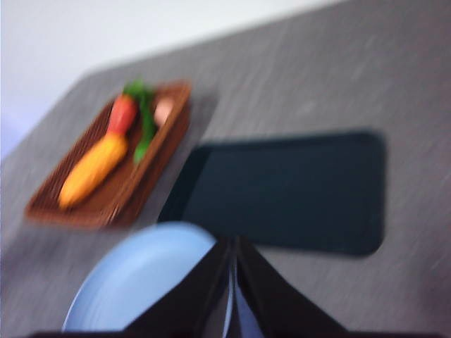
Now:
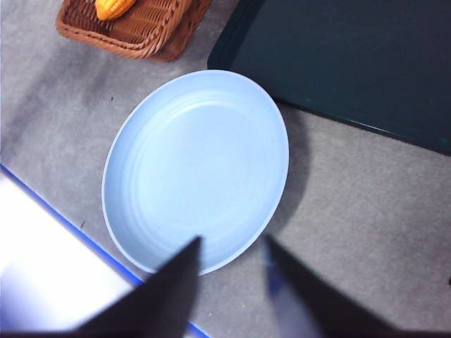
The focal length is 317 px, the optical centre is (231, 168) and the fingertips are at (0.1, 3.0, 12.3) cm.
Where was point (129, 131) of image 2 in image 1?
[89, 290]
